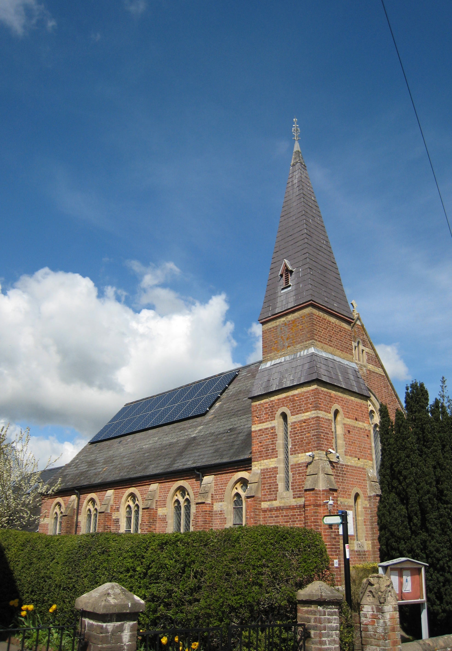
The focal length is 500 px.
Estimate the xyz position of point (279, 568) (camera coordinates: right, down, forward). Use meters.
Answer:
(1.21, 5.56, 11.42)

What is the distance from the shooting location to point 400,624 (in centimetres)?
1431

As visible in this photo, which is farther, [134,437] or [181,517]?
[134,437]

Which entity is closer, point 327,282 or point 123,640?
point 123,640

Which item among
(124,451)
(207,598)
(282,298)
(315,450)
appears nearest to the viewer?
(207,598)

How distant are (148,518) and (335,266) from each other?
12.7 metres

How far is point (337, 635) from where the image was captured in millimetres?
8477

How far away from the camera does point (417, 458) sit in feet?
49.7

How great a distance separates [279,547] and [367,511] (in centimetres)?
496

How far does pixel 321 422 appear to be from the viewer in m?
15.1

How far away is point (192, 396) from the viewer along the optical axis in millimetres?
26953

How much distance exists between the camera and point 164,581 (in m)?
12.3

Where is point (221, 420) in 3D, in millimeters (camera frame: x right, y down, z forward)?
(-206, 4151, 21844)

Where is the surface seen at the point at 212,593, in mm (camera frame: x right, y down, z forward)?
(-323, 6245, 11648)

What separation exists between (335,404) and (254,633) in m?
7.15

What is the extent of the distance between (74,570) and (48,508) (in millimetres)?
15041

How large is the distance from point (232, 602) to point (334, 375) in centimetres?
763

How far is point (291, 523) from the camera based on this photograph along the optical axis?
14.5 m

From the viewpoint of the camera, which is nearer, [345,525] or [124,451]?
[345,525]

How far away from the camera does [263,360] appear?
1808 cm

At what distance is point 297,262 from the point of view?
61.6ft

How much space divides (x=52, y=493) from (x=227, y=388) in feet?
36.4

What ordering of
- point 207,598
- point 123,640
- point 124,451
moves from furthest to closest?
point 124,451 → point 207,598 → point 123,640
